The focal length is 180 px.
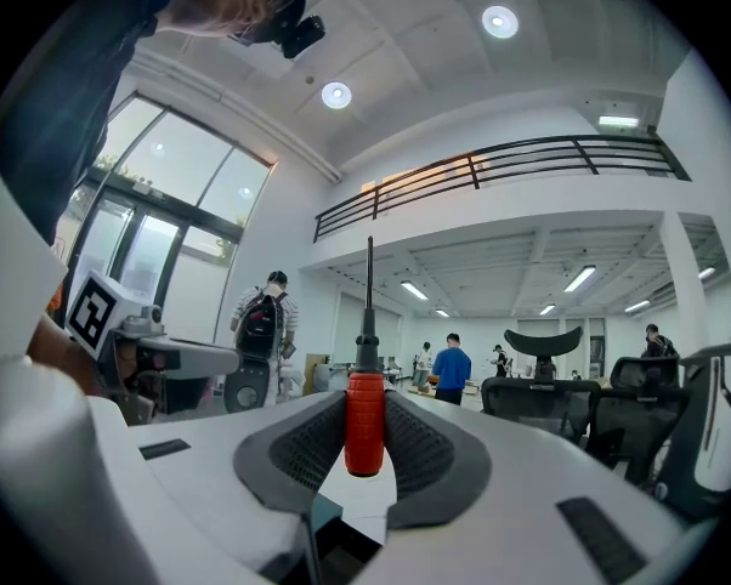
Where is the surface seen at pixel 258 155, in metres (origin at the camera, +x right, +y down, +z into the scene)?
(-2.132, -2.729, 2.864)

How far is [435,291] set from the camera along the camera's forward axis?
4.320 m

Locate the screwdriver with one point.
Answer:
[364, 422]

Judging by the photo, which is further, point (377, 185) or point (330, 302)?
point (330, 302)

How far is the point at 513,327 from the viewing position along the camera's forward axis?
15.694 feet

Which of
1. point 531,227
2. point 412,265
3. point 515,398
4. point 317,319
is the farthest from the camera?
point 317,319

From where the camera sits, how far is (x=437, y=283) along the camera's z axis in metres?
3.802

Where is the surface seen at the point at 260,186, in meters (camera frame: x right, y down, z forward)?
(-2.020, -2.058, 2.985)

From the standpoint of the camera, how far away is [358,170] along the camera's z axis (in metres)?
3.524

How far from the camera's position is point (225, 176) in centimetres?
246.6

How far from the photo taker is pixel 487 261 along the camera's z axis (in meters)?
2.612

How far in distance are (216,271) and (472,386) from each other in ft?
23.776

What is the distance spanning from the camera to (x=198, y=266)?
223.4 cm

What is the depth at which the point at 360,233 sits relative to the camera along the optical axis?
8.562ft

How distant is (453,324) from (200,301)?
6701 mm

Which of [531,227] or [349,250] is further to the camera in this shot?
[349,250]

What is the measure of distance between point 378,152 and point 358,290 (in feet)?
10.507

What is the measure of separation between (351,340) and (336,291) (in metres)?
1.325
